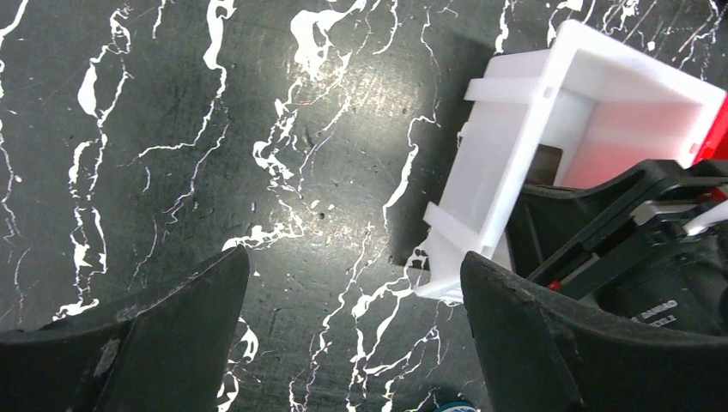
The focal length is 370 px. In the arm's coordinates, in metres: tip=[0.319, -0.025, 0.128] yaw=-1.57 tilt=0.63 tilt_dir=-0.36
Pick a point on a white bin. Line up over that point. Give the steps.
White bin: pixel (585, 98)
Going straight down, the gripper lands at: (312, 188)
Gap right in the picture ≈ 0.208 m
Gap up in the picture ≈ 0.059 m
Picture right, in the arm's axes = (cos(yaw), sin(yaw)) = (cos(-1.57), sin(-1.57)) = (0.001, -1.000)
Picture up, in the arm's axes = (-sin(yaw), cos(yaw)) = (1.000, 0.001)
Move = gap right × picture right + gap up × picture up = 0.208 × (0.001, -1.000) + 0.059 × (1.000, 0.001) = (0.059, -0.208) m
Goal = tip + move = (0.319, -0.025) + (0.059, -0.208) = (0.378, -0.233) m
Length of the move = √(0.059² + (-0.208)²) = 0.216 m
Lined up before moving (within 0.02 m)? 0.216 ≥ 0.02, so no
